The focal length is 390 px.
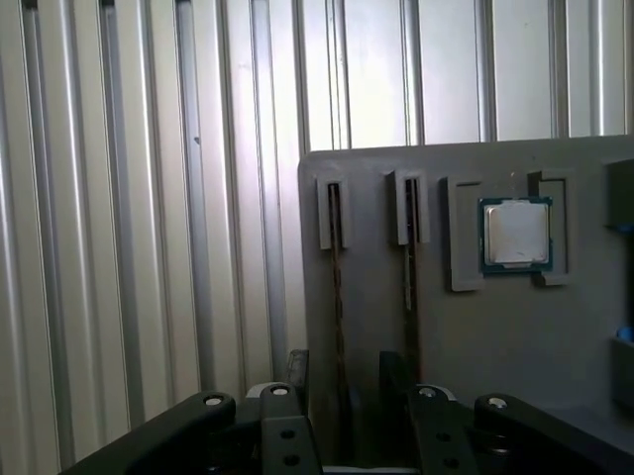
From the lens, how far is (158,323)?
211mm

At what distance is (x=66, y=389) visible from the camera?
21.3 centimetres

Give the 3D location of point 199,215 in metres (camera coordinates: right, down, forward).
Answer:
(-0.063, -0.014, 0.210)

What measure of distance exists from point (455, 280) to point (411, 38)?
130 mm

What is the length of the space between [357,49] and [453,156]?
0.249ft

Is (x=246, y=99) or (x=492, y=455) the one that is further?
(x=246, y=99)

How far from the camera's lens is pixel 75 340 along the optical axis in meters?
0.21

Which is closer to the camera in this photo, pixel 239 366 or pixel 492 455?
pixel 492 455

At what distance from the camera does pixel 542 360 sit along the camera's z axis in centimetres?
20.6

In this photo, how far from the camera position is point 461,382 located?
0.673ft

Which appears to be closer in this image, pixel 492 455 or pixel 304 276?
pixel 492 455

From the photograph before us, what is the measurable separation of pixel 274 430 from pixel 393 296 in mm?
124

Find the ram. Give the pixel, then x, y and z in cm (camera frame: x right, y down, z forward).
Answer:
(338,286), at (1.0, 2.2, 19.6)

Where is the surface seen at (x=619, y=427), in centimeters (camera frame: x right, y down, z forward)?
(16.2, 9.9, 20.8)

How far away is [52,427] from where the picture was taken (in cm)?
21.3

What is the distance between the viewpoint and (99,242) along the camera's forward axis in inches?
8.23

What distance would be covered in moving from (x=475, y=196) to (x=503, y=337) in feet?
0.25

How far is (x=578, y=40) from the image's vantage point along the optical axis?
0.21 m
